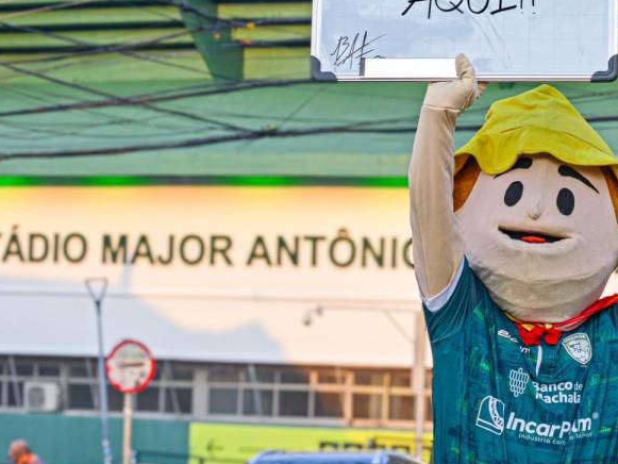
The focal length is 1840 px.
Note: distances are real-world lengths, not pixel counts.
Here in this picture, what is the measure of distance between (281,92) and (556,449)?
75.8ft

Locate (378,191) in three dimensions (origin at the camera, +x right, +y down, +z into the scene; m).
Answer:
(1.12, -0.67, 29.87)

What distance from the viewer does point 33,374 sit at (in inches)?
1253

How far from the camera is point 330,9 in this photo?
18.9ft

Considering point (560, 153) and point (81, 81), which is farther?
point (81, 81)

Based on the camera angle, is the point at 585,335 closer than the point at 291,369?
Yes

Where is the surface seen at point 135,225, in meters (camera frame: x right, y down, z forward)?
(-2.90, -0.12, 31.00)

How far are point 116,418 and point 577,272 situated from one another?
26.2m

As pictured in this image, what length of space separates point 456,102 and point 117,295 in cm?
2583

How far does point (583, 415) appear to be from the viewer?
18.8 ft

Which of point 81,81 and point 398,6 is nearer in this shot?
point 398,6

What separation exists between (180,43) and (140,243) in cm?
457

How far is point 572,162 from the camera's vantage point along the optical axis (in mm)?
5914

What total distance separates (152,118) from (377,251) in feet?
14.4

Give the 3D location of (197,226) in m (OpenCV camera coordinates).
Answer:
(-1.85, -0.10, 30.69)

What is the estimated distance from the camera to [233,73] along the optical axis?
92.8ft

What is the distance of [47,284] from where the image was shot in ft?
103

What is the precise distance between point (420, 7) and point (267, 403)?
83.0 feet

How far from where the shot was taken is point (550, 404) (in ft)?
18.7

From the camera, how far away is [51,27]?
28352 millimetres

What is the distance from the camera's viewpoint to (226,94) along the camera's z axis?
92.5ft
